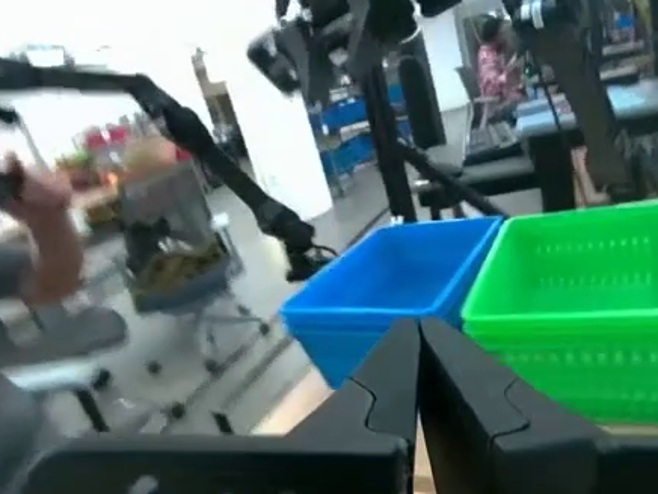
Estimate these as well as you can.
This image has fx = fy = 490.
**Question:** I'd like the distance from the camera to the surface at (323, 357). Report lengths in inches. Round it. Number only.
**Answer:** 14

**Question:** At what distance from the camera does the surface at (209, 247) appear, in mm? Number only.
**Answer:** 2476

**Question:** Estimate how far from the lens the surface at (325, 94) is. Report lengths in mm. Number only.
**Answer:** 420

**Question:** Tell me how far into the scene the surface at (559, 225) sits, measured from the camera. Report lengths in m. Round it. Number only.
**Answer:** 0.35

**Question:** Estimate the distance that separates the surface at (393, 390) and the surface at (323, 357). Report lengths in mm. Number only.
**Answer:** 289

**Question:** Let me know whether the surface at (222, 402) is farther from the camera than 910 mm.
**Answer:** Yep.

